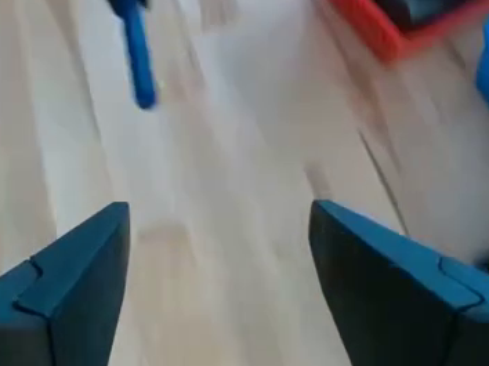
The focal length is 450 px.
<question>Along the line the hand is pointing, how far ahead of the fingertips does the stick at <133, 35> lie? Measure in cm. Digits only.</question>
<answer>12.5</answer>
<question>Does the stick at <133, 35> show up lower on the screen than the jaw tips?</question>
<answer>no</answer>
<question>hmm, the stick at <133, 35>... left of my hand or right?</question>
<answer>left</answer>
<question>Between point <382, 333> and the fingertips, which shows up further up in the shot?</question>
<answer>the fingertips</answer>
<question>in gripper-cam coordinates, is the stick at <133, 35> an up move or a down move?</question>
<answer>up</answer>
